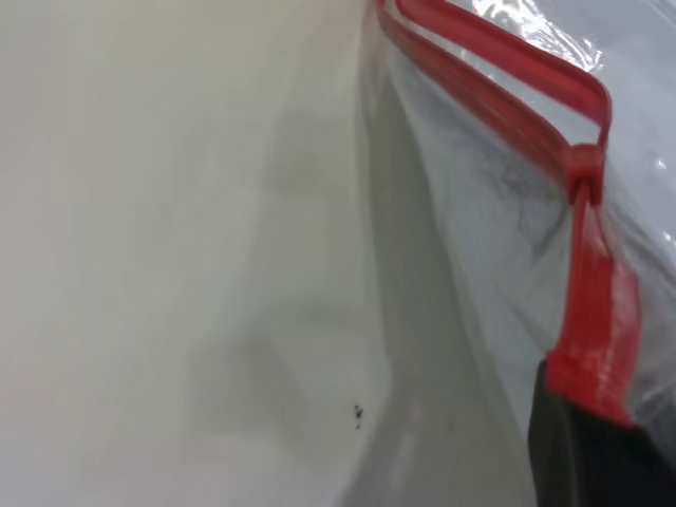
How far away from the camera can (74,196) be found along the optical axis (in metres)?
0.25

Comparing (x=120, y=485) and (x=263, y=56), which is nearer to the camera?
(x=120, y=485)

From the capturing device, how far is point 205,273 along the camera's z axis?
9.74 inches

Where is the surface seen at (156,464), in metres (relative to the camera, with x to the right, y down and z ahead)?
(-0.063, 0.068, 0.220)

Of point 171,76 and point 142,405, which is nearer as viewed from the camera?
point 142,405

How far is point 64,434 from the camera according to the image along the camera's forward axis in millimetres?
221

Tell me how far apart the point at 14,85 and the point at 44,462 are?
0.15 meters

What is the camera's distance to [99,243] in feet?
0.82

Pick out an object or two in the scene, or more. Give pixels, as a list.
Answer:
- red strip [596,317]
- slider [584,174]

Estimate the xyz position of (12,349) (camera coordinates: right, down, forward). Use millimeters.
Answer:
(-114, 30, 225)

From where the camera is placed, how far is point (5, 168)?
25.1 cm

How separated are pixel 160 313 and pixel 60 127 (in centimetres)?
8.9

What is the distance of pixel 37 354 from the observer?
0.23 metres

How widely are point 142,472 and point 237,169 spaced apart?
121mm

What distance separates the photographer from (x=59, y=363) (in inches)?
9.04

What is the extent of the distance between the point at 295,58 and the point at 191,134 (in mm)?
60

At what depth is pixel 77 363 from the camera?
231 mm
